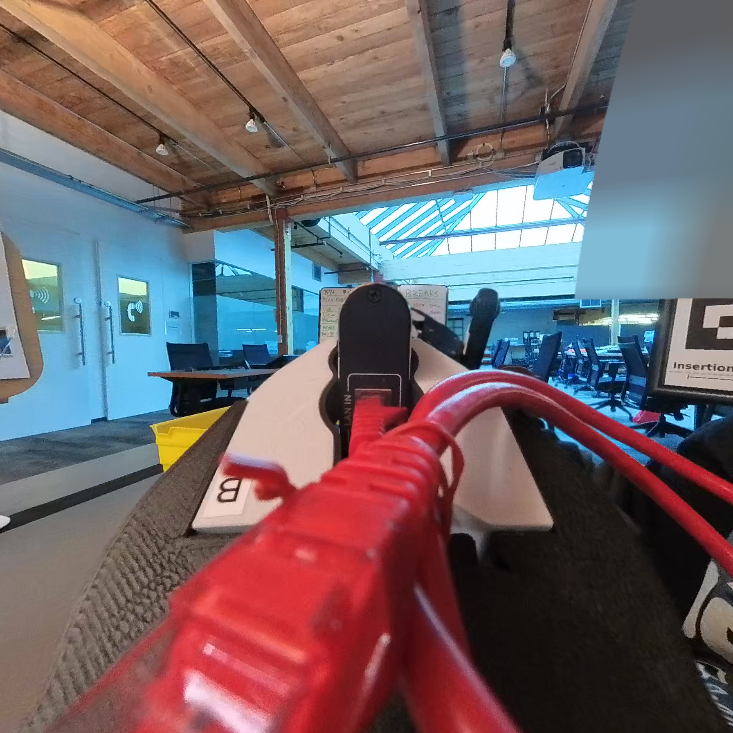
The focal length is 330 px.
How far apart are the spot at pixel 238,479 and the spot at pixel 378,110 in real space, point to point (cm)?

~440.3 cm.

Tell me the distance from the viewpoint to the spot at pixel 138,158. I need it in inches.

~167.4 in.

